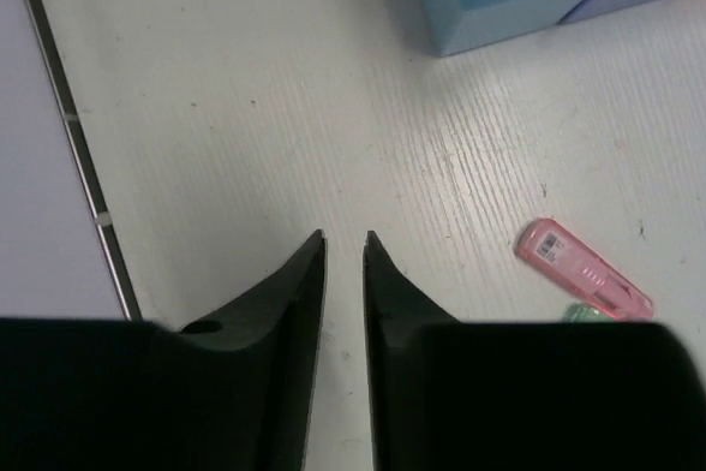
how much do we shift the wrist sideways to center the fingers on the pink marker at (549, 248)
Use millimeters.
Right by 109 millimeters.

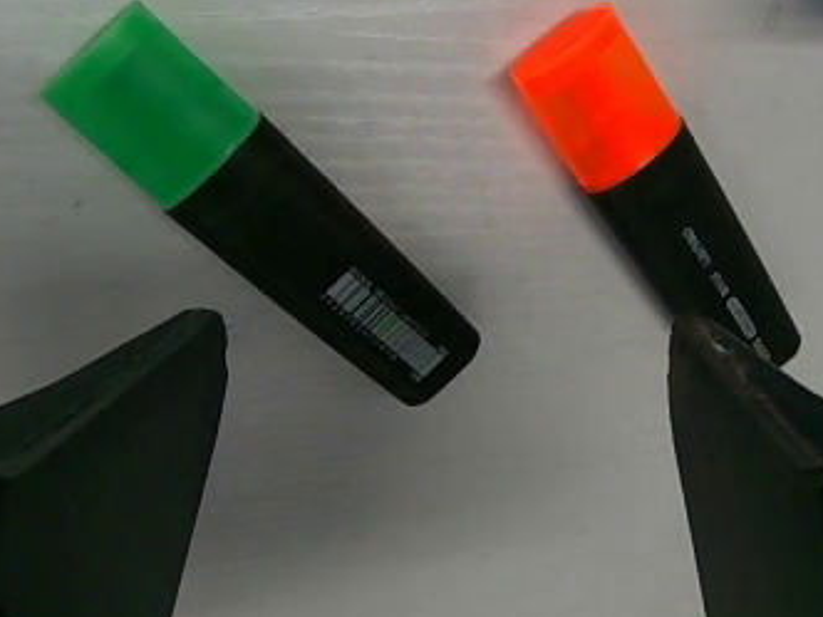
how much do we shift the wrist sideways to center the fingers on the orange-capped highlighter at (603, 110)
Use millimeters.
Right by 31 millimeters.

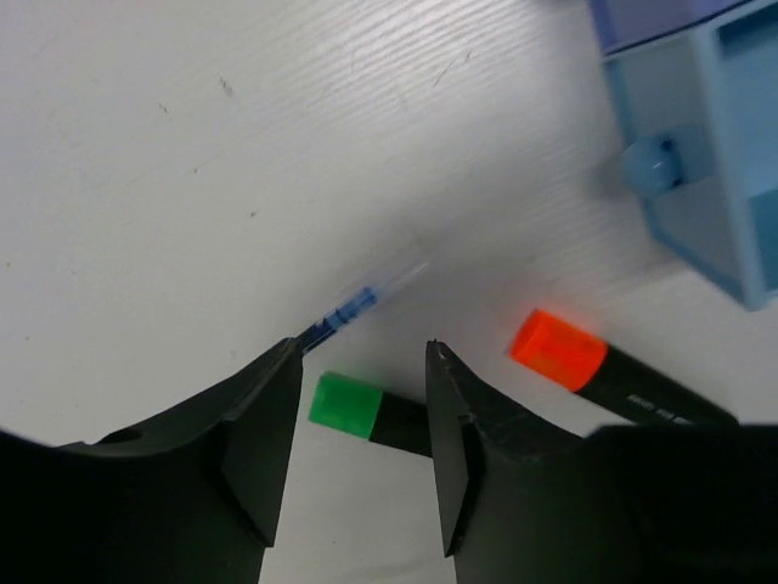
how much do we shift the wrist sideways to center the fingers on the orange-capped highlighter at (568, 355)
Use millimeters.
Right by 85 millimeters.

